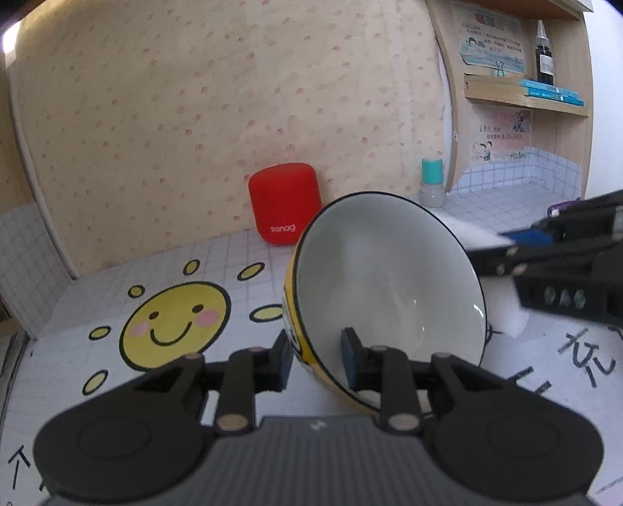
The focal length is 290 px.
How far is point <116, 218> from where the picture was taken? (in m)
About 0.327 m.
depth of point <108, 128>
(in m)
About 0.256 m.
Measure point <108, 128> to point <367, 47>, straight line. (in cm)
About 33.7 cm.
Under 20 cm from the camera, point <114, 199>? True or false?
False.
